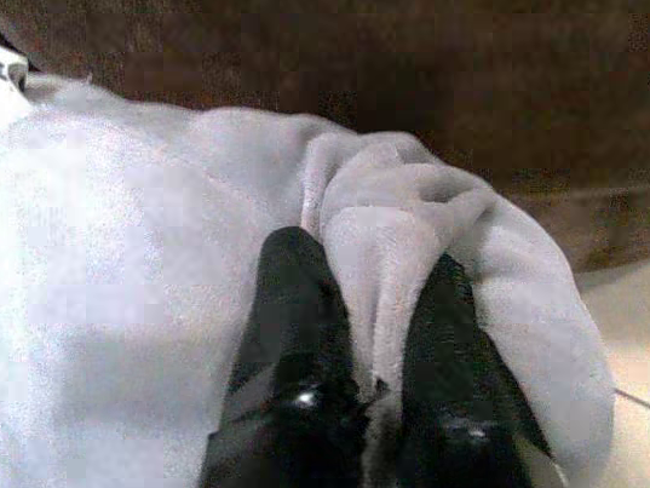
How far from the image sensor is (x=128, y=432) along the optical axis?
0.265 ft

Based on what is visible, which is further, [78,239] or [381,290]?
[78,239]

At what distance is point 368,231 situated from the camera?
0.253 ft

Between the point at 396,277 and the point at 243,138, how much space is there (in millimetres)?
64

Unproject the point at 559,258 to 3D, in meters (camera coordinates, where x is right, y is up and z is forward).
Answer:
(0.047, -0.003, 0.100)

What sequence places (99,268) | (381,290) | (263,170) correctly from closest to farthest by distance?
1. (381,290)
2. (99,268)
3. (263,170)

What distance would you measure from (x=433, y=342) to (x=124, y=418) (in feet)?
0.174

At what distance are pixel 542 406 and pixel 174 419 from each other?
0.057 m

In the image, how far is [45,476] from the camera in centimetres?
8.9

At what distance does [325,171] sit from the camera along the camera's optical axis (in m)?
0.112

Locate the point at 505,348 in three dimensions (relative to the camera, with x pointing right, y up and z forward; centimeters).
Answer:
(2.8, -1.6, 7.8)

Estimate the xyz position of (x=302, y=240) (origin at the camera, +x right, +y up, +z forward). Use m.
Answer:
(-0.004, 0.001, 0.081)

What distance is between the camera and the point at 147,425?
8.0 cm

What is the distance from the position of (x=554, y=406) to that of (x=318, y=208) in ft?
0.179

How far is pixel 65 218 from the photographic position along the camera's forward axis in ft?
0.313

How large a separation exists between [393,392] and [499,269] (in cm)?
3.8

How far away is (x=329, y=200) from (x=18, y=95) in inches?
3.66

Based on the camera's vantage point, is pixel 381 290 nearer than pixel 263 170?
Yes

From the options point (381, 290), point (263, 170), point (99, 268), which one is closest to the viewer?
point (381, 290)

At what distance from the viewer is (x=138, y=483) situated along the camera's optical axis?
79 millimetres

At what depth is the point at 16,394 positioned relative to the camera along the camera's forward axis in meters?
0.090

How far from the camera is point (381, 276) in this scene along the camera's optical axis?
70 mm
